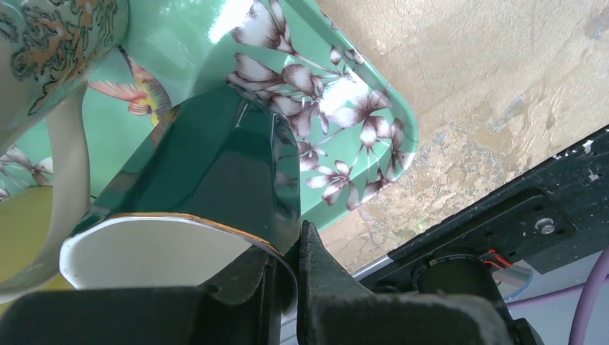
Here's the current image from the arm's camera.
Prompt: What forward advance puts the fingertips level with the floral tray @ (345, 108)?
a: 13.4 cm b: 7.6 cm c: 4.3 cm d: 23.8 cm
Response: b

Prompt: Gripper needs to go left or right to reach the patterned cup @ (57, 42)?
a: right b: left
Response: b

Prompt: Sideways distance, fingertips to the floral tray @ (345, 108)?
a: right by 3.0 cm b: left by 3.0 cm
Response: a

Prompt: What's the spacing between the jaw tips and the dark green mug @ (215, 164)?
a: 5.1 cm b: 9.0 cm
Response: a

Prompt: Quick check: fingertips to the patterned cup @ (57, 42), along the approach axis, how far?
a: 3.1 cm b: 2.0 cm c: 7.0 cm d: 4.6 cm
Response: b

